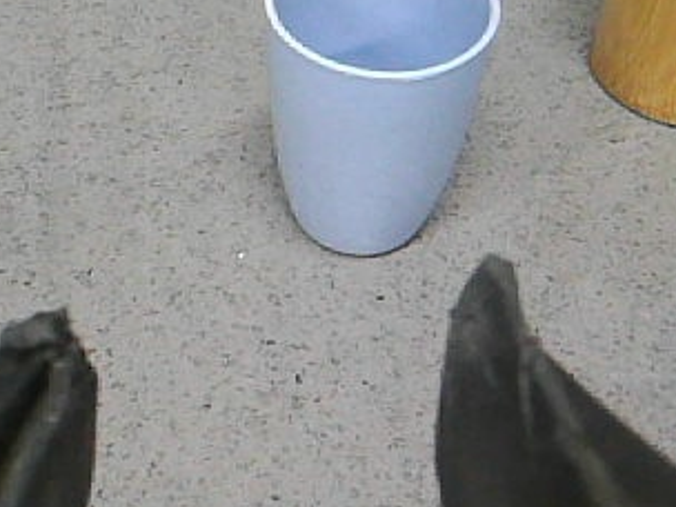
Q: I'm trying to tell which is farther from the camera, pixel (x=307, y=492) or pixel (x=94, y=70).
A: Pixel (x=94, y=70)
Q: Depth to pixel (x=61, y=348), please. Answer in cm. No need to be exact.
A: 11 centimeters
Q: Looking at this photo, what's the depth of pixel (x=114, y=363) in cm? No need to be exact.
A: 39 centimeters
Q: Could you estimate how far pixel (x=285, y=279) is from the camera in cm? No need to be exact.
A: 42 centimeters
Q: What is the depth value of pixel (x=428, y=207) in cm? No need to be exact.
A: 41 centimeters
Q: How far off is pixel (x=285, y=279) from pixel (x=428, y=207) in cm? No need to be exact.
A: 6 centimeters
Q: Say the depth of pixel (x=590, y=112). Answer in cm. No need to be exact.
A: 49 centimeters
